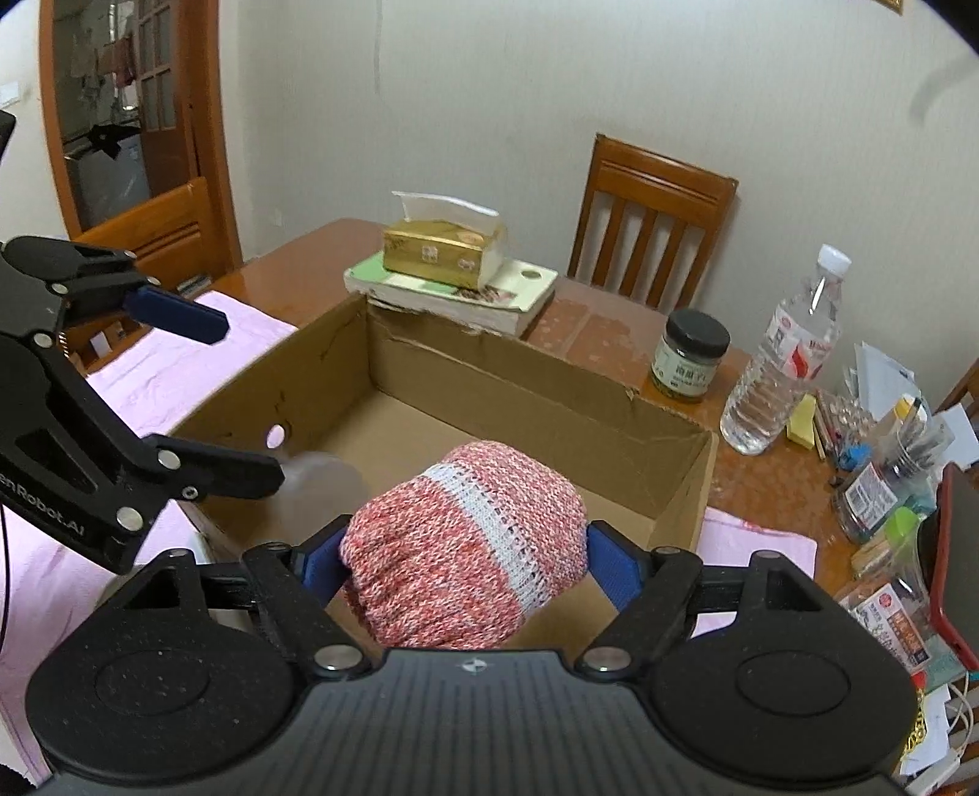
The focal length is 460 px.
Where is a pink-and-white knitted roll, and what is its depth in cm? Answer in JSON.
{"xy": [465, 539], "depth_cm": 12.3}
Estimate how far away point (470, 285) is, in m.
0.520
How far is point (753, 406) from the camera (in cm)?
38.1
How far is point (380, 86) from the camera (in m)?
1.174
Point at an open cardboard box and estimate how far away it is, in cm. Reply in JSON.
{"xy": [539, 380], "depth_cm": 32.7}
